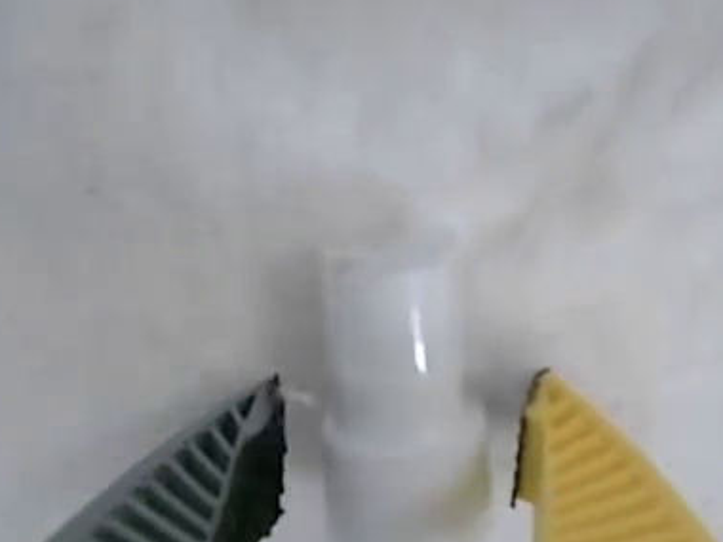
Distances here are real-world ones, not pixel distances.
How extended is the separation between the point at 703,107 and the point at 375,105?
47 millimetres

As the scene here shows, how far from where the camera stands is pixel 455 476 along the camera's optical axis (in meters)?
0.119

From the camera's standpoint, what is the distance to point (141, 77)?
119 millimetres

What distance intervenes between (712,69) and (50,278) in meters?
0.100

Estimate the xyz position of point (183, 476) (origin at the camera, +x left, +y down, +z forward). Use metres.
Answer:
(0.022, 0.025, 0.105)

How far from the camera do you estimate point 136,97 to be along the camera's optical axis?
4.72 inches

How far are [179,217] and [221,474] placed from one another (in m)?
0.038

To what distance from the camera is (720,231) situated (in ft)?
0.424

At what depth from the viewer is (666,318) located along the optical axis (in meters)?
0.132

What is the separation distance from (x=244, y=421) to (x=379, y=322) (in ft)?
0.076

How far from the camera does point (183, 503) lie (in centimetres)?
10.3

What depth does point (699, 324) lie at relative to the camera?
0.132 m

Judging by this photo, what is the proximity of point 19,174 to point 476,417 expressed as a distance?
0.245 ft

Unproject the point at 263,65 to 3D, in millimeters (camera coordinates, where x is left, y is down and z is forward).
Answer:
(14, -29, 119)

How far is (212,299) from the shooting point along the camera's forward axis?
0.416ft

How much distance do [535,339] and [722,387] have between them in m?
0.031

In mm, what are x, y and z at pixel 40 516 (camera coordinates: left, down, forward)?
(50, 38, 134)

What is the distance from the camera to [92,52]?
0.118 meters
